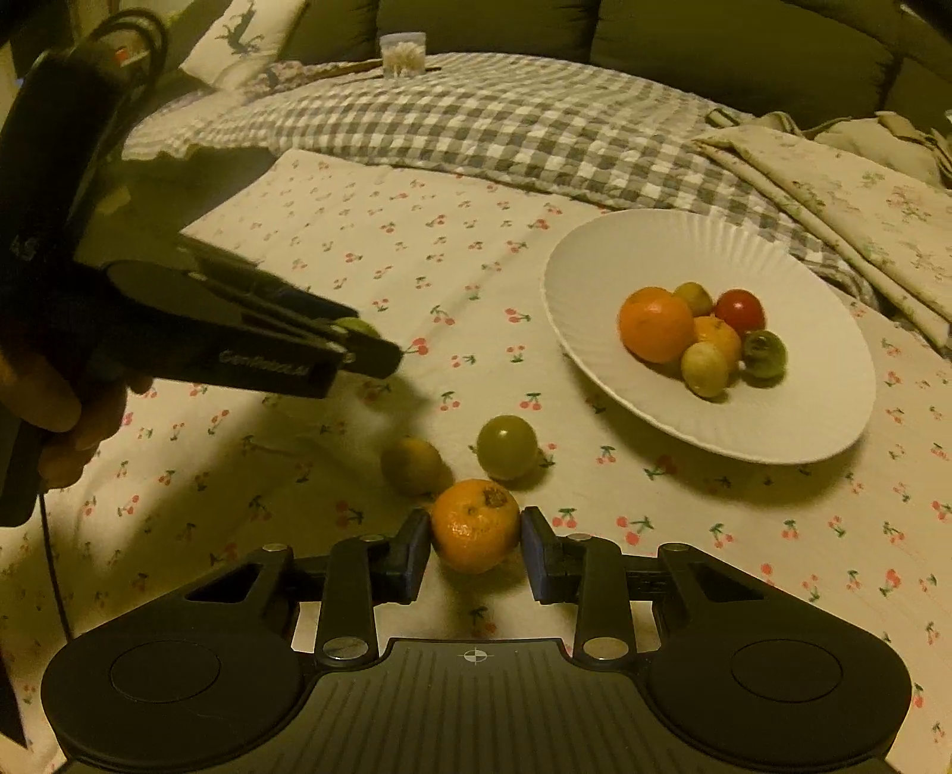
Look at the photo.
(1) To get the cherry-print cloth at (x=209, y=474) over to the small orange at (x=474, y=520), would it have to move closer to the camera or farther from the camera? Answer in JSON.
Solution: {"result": "closer"}
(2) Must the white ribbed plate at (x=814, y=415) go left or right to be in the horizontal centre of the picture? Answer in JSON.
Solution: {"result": "left"}
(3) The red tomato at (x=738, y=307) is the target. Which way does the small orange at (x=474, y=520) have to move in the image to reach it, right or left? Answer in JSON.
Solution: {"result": "right"}
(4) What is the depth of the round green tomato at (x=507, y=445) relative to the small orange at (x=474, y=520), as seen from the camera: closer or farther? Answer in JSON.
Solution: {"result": "farther"}
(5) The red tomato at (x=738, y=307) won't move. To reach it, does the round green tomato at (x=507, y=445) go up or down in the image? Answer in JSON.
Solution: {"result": "up"}
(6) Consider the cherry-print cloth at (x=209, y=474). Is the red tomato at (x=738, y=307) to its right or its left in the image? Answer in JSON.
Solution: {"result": "right"}
